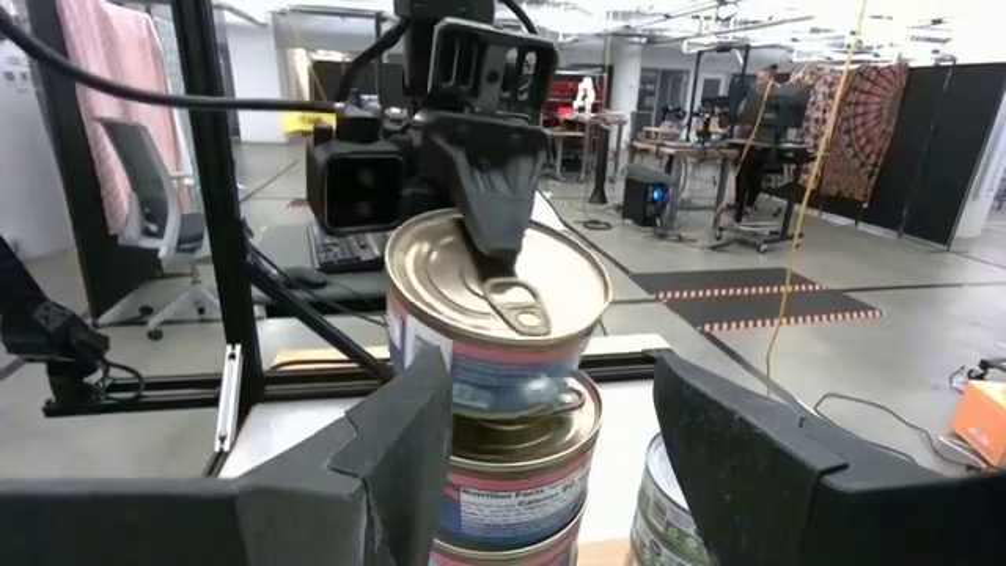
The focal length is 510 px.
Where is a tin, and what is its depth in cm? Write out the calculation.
Position in the image: (508, 321)
Edge pixels: (387, 301), (591, 333)
Size in the image = √((591 − 387)² + (333 − 301)²) = 206 px
Actual size ≈ 7.0 cm
Distance from the camera = focal length × actual size / size in the image = 510 × 7.0 / 206 = 17.3 cm
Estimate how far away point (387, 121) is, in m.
0.279
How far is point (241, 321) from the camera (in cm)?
74.9
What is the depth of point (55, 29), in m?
2.534
